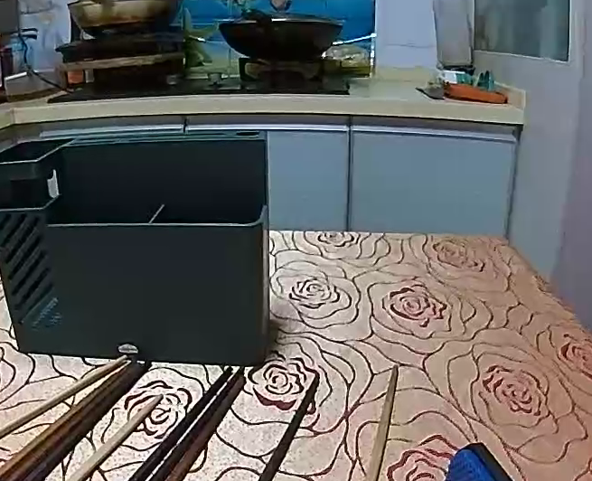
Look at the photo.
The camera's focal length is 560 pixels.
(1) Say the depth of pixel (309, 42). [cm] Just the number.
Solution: 135.7
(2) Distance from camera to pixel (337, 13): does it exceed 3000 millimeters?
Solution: Nope
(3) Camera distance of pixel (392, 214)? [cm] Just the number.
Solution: 126.8
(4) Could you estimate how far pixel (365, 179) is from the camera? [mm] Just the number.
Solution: 1240
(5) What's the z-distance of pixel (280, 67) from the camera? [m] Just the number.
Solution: 1.460
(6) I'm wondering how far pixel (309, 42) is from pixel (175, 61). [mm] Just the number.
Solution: 373
